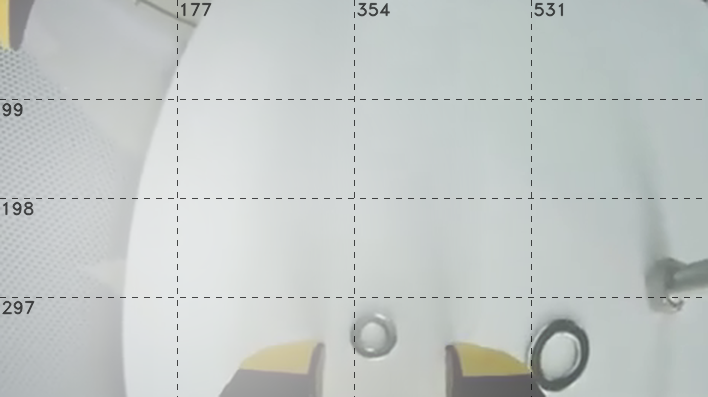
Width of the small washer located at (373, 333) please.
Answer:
0.7 inches
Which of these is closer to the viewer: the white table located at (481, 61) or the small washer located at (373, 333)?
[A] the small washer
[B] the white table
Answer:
[A] the small washer
